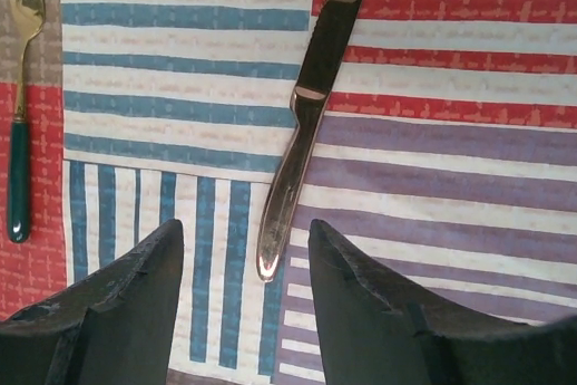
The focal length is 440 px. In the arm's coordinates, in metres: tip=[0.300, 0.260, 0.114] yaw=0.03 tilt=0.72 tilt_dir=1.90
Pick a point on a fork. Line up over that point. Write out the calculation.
Fork: at (27, 1)
Where the gripper would land: (289, 170)
Offset right in the image ≈ -0.163 m
Offset up in the image ≈ 0.097 m
Image right, in the arm's axes = (cos(yaw), sin(yaw)) = (cos(0.03), sin(0.03)) = (1.000, 0.030)
Image up, in the arm's axes = (-sin(yaw), cos(yaw)) = (-0.030, 1.000)
Move = offset right · image right + offset up · image up = -0.163 · (1.000, 0.030) + 0.097 · (-0.030, 1.000) = (-0.166, 0.092) m
New position = tip + move = (0.300, 0.260) + (-0.166, 0.092) = (0.134, 0.352) m
Distance to move = √((-0.166)² + 0.092²) = 0.190 m
Already lined up (within 0.02 m)? 0.190 ≥ 0.02, so no
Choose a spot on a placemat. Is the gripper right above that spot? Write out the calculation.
Placemat: at (458, 160)
Where the gripper would land: (289, 170)
Offset right in the image ≈ 0.087 m
Offset up in the image ≈ 0.009 m
Image right, in the arm's axes = (cos(yaw), sin(yaw)) = (cos(0.03), sin(0.03)) = (1.000, 0.030)
Image up, in the arm's axes = (-sin(yaw), cos(yaw)) = (-0.030, 1.000)
Move = offset right · image right + offset up · image up = 0.087 · (1.000, 0.030) + 0.009 · (-0.030, 1.000) = (0.087, 0.012) m
New position = tip + move = (0.300, 0.260) + (0.087, 0.012) = (0.387, 0.272) m
Distance to move = √(0.087² + 0.012²) = 0.088 m
Lined up (within 0.02 m)? 0.088 ≥ 0.02, so no
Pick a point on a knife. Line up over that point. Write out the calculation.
Knife: at (336, 20)
Where the gripper would land: (289, 170)
Offset right in the image ≈ 0.023 m
Offset up in the image ≈ 0.079 m
Image right, in the arm's axes = (cos(yaw), sin(yaw)) = (cos(0.03), sin(0.03)) = (1.000, 0.030)
Image up, in the arm's axes = (-sin(yaw), cos(yaw)) = (-0.030, 1.000)
Move = offset right · image right + offset up · image up = 0.023 · (1.000, 0.030) + 0.079 · (-0.030, 1.000) = (0.021, 0.080) m
New position = tip + move = (0.300, 0.260) + (0.021, 0.080) = (0.321, 0.340) m
Distance to move = √(0.021² + 0.080²) = 0.083 m
Already lined up (within 0.02 m)? 0.083 ≥ 0.02, so no
